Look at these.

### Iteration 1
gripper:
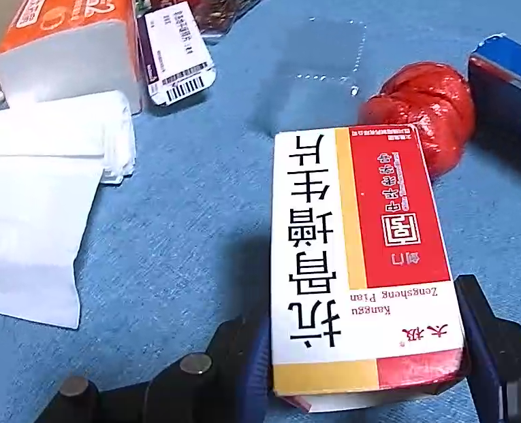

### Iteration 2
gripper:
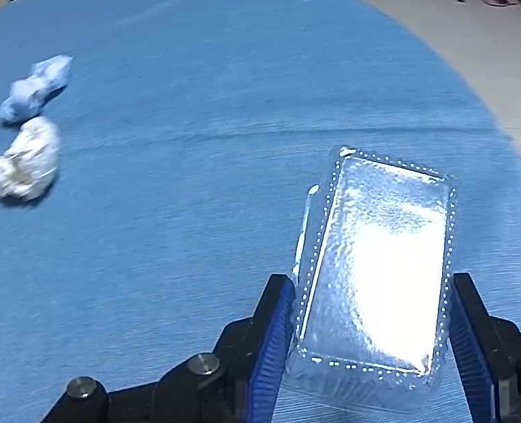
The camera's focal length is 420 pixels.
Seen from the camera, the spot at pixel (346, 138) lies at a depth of 29.4 cm.
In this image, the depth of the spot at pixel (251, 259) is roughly 24.0 cm.
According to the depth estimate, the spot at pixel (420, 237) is 10.9 cm from the camera.
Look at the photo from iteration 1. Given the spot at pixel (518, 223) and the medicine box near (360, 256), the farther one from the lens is the spot at pixel (518, 223).
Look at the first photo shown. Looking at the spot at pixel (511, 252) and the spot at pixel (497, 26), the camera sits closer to the spot at pixel (511, 252).
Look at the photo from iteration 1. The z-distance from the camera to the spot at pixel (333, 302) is 10.0 cm.
